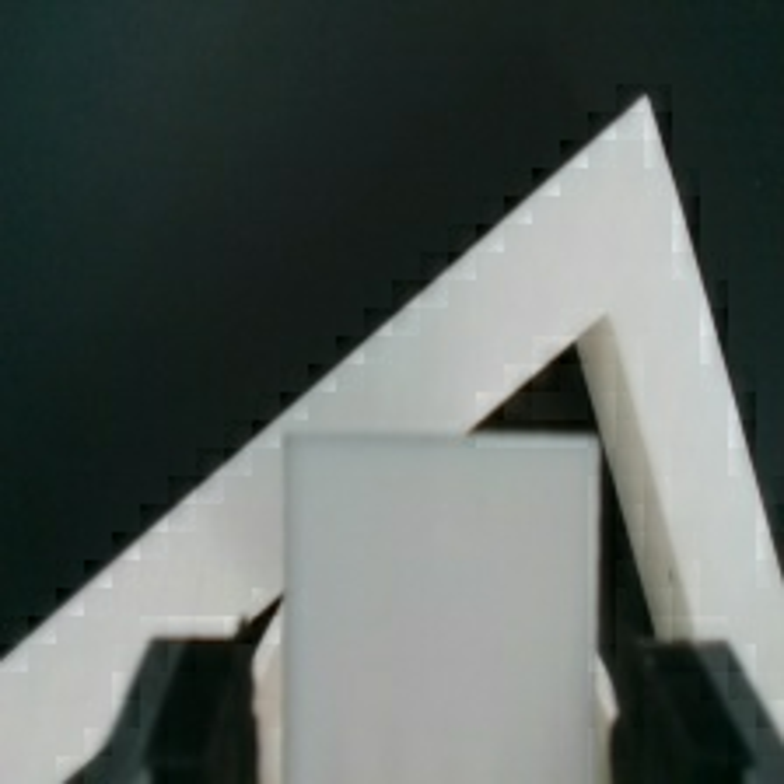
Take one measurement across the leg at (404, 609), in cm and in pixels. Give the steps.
Actual span ≈ 3.6 cm
Opposite edges: (285, 609), (596, 609)
Span in the image = 596 − 285 = 311 px
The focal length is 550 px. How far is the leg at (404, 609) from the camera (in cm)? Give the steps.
Depth = focal length × actual span / span in the image = 550 × 3.6 / 311 = 6.4 cm
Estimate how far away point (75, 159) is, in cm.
15.3
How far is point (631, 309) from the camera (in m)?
0.124
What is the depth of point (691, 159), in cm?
15.2
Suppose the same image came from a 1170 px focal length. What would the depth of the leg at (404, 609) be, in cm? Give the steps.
Depth = focal length × actual span / span in the image = 1170 × 3.6 / 311 = 13.5 cm
